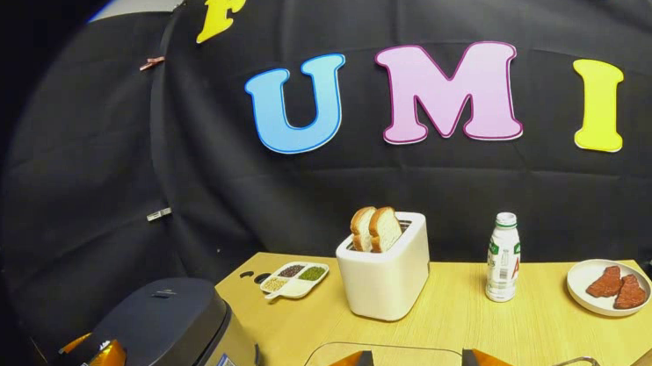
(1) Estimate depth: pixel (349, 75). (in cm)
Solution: roughly 73.9 centimetres
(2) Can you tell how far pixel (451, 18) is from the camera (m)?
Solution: roughly 0.605 metres
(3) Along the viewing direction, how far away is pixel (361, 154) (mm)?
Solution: roughly 776 millimetres
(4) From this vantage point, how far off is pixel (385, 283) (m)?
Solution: roughly 0.458 metres
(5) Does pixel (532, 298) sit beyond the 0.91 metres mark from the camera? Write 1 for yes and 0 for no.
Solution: 0
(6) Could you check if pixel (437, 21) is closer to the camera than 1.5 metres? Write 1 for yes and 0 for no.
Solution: 1
